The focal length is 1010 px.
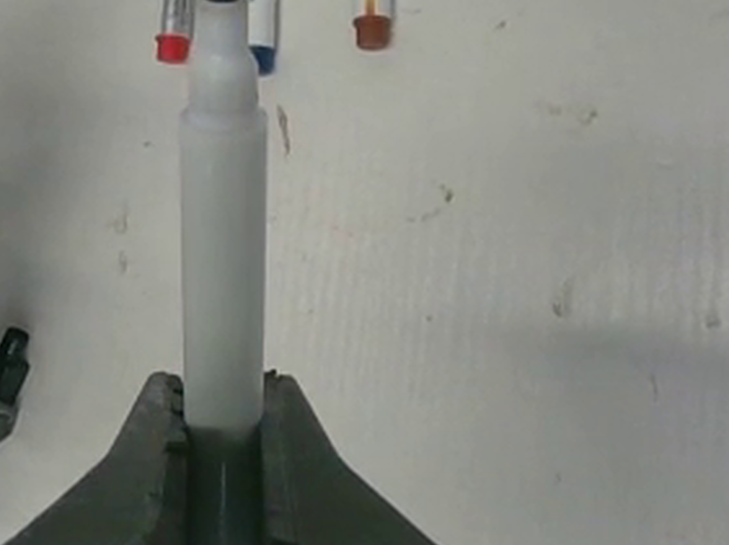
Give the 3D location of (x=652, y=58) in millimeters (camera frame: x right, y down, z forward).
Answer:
(71, -53, 261)

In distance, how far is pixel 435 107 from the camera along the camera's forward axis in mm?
285

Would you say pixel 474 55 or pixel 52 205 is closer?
pixel 474 55

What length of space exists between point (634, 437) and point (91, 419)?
0.18m

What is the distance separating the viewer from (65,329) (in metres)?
0.34

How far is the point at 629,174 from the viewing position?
26.2 cm

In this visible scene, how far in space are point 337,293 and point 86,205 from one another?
0.10m

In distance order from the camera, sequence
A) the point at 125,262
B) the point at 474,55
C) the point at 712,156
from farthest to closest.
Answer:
1. the point at 125,262
2. the point at 474,55
3. the point at 712,156

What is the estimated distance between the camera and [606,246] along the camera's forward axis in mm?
264

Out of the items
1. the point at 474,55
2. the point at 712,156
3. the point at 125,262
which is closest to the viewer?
the point at 712,156

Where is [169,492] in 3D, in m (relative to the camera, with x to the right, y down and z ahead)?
(-0.019, 0.021, 0.096)

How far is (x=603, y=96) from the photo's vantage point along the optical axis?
0.27 metres

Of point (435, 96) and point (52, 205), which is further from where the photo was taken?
point (52, 205)

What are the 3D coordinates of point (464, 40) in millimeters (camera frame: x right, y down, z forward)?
(26, -64, 281)

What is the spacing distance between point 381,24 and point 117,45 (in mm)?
101

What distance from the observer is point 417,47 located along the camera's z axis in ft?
0.94

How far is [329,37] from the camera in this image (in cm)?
29.9

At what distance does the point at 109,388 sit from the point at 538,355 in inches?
5.71

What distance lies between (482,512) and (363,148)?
10.7 centimetres

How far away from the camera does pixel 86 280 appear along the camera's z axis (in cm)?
33.6

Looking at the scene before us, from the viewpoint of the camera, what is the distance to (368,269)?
29.2 cm

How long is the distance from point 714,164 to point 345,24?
110mm

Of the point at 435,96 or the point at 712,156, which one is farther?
the point at 435,96
